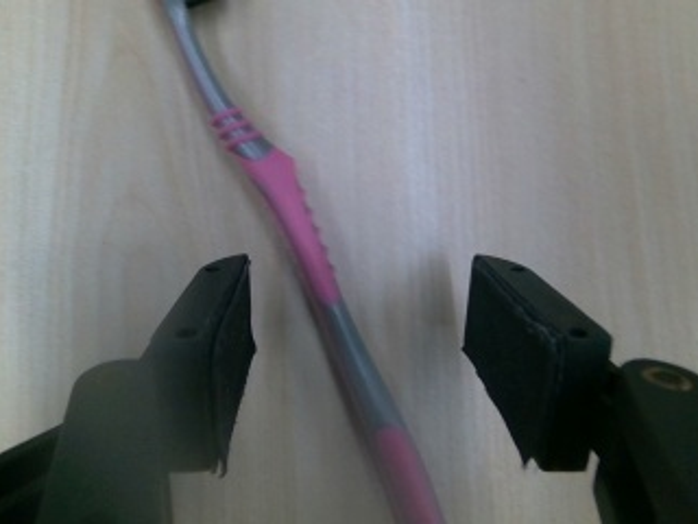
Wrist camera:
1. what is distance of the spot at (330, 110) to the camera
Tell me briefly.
Somewhere near 11.9 centimetres.
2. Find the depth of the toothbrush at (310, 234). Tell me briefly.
Estimated at 11.3 centimetres.
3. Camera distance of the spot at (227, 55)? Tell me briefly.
About 11.7 centimetres from the camera.
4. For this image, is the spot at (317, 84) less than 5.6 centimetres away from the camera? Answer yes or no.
No
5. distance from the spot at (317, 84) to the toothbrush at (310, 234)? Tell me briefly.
Approximately 3.9 centimetres.
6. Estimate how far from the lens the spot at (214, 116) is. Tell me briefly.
Roughly 11.4 centimetres.
